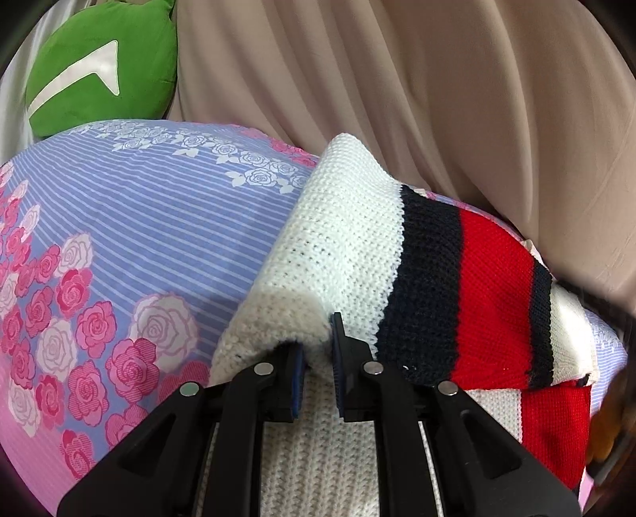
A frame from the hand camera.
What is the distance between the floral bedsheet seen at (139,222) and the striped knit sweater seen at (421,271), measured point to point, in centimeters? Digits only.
16.8
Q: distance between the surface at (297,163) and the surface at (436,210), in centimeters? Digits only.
12.6
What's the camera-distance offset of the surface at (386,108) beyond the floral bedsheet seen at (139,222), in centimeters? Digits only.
11.8
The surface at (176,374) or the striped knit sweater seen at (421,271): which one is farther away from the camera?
striped knit sweater seen at (421,271)
